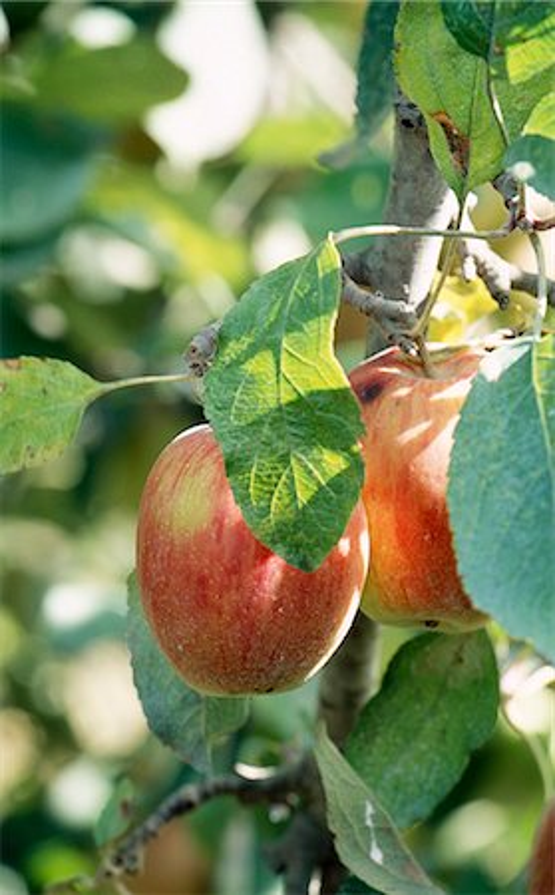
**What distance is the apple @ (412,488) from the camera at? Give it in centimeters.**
80.5

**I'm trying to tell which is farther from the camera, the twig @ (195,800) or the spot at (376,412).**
twig @ (195,800)

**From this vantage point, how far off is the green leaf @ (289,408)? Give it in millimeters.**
772

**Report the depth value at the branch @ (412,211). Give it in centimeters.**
87.6

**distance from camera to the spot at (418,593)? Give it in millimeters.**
819

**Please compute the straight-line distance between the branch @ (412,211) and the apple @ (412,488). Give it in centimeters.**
10.7

